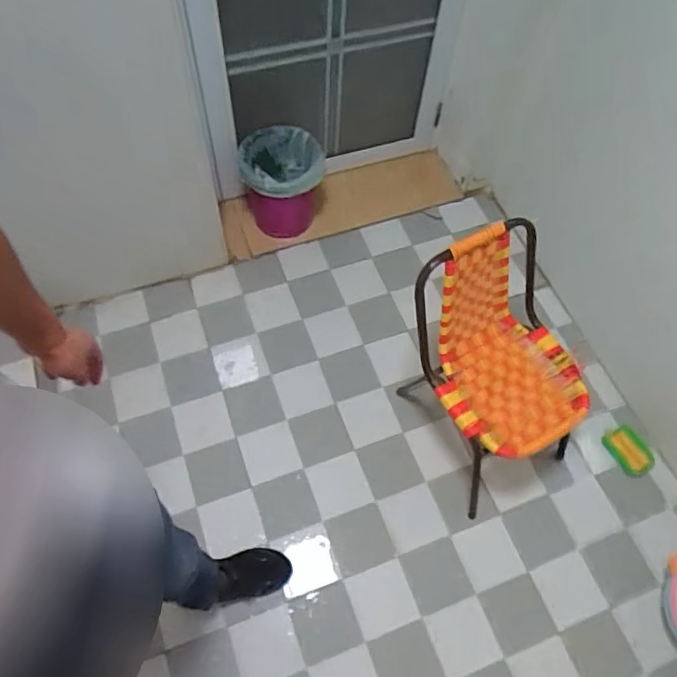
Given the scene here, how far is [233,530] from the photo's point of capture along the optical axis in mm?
1499

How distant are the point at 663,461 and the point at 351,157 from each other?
1.42m

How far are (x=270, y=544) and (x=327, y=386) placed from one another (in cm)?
48.0

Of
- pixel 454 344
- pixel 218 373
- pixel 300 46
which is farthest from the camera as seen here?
pixel 218 373

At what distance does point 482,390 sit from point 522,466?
373mm

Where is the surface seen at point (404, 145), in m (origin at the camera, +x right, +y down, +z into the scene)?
(0.250, -0.726, 2.109)

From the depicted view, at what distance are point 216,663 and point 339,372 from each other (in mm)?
840

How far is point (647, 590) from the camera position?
1.47 metres

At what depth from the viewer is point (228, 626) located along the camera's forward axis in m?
1.40

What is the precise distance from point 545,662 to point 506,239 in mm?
1050

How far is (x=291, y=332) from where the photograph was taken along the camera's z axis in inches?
70.69

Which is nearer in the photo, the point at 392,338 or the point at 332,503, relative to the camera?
the point at 332,503

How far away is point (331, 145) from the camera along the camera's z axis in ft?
7.47

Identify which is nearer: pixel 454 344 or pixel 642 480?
pixel 454 344

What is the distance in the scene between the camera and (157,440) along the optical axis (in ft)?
5.41

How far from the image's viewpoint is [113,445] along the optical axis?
166.4 cm

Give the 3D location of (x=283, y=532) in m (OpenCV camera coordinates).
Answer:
(-0.148, 0.521, 1.502)

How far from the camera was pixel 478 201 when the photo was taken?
209.5 centimetres

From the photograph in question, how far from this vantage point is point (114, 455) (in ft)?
5.47

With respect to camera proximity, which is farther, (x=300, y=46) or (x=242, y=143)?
(x=242, y=143)

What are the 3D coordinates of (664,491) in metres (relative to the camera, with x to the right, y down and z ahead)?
(0.919, 0.433, 1.578)

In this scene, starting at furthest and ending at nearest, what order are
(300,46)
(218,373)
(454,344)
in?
(218,373) → (300,46) → (454,344)

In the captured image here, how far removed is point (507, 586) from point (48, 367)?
1.27 m
